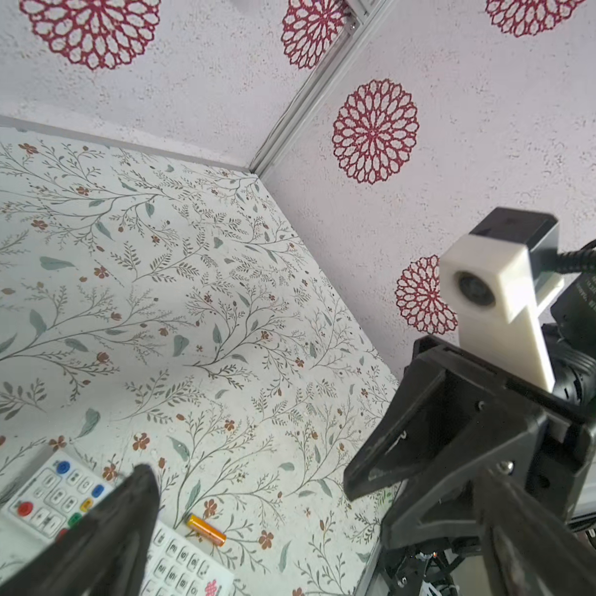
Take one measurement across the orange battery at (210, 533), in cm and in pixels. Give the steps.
Actual size ≈ 4.2 cm
Endpoints: (189, 519), (224, 543)
Size in pixels = sqrt((224 - 189)^2 + (543 - 519)^2) = 42 px
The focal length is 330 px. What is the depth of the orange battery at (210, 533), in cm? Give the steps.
Distance = focal length * actual size / size in pixels = 330 * 4.2 / 42 = 33.0 cm
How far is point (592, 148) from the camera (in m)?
0.587
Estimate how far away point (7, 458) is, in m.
0.267
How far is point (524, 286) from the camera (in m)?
0.144
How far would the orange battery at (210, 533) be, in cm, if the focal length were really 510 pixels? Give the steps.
Distance = focal length * actual size / size in pixels = 510 * 4.2 / 42 = 51.0 cm
